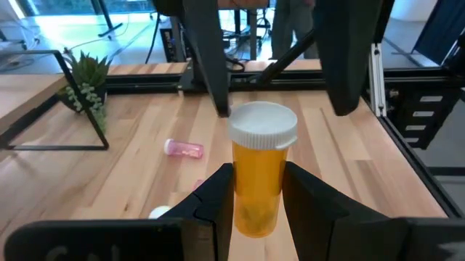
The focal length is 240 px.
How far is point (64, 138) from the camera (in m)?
0.46
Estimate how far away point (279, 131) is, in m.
0.08
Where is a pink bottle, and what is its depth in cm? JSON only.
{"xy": [176, 148], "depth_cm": 39.7}
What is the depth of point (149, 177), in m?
0.37
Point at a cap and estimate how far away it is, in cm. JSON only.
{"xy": [262, 120], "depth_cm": 8.6}
